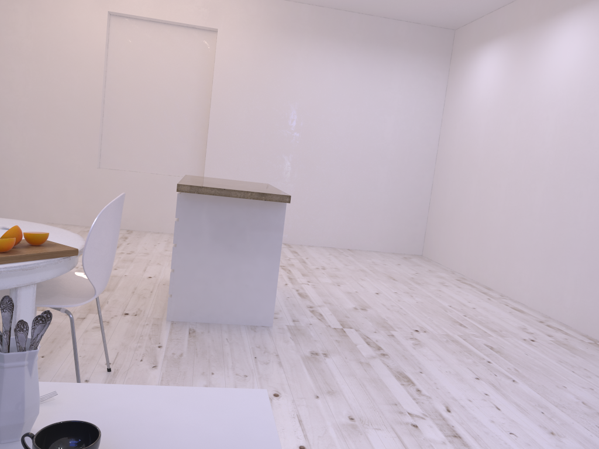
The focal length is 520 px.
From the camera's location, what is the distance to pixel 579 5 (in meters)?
4.35

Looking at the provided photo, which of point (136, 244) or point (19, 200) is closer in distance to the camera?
point (136, 244)

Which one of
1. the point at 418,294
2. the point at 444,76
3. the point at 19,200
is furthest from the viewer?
the point at 444,76

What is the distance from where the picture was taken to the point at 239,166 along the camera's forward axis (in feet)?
20.9

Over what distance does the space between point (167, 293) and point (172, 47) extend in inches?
142

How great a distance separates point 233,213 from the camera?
3.13 m

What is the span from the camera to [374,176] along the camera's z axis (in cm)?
667

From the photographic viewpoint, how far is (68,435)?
69 centimetres

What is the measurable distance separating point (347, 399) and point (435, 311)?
1.95 meters

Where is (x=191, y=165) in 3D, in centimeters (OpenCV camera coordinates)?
(-133, -73, 639)

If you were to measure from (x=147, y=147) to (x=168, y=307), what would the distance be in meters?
3.60

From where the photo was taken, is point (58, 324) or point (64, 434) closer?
point (64, 434)

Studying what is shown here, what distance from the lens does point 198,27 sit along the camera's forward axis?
242 inches

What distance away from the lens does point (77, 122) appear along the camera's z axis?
597 cm

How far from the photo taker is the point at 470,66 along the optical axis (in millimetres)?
6125

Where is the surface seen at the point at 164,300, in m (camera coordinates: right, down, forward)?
(-0.92, 0.52, 3.55)

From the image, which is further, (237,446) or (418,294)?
(418,294)

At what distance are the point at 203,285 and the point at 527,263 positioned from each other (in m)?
3.08

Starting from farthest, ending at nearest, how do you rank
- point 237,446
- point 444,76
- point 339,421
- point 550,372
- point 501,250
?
point 444,76
point 501,250
point 550,372
point 339,421
point 237,446

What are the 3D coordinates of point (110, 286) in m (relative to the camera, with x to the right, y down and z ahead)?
(-1.36, 0.45, 3.73)

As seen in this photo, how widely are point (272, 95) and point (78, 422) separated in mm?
5913

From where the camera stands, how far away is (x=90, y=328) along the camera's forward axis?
9.43 ft

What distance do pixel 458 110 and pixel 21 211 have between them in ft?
17.4
